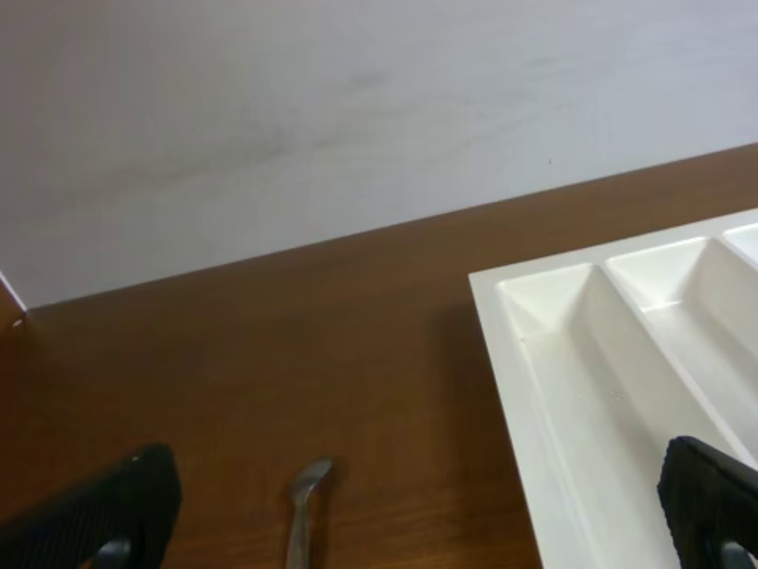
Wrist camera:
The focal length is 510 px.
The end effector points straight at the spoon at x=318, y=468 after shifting 0.066 m to the left and 0.172 m down.
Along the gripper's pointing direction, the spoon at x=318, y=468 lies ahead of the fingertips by 0.167 m.
